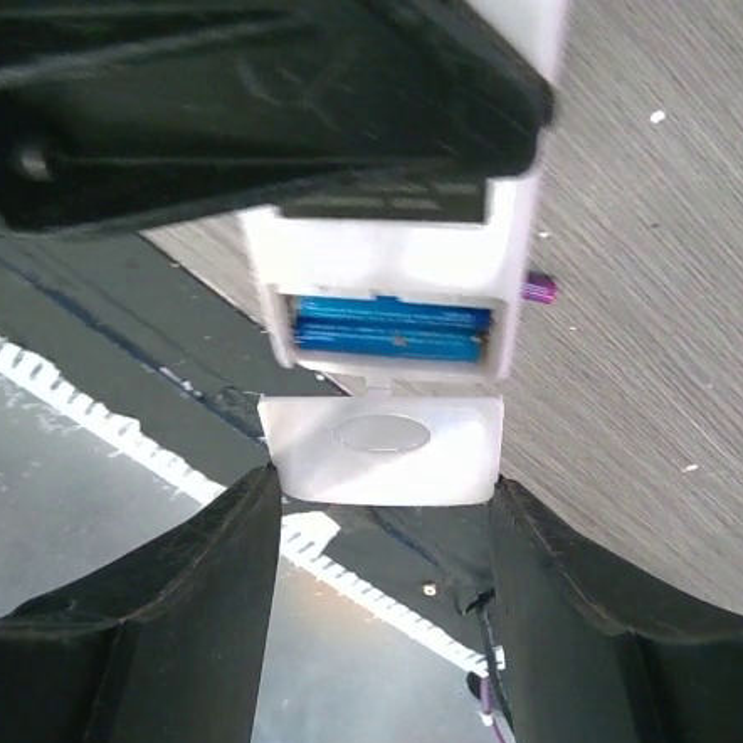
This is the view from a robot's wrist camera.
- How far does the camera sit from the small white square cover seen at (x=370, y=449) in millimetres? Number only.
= 145
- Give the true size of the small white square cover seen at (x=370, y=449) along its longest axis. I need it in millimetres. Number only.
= 51
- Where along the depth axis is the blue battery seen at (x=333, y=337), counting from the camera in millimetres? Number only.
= 143
